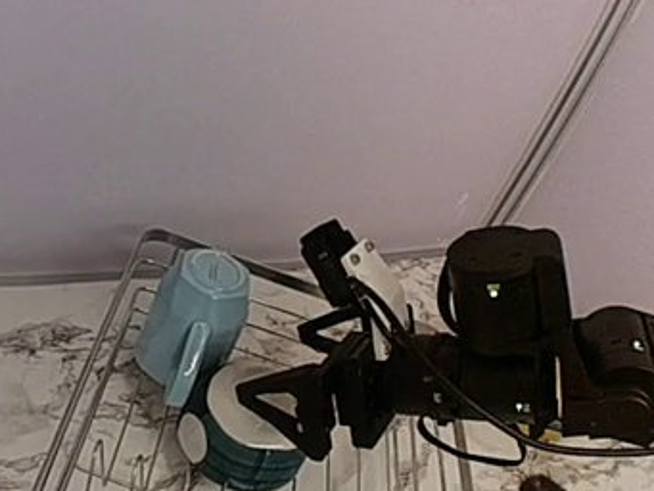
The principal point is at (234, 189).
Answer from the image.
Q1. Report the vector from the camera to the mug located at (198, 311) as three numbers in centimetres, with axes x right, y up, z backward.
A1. (-2.8, -9.6, -50.0)

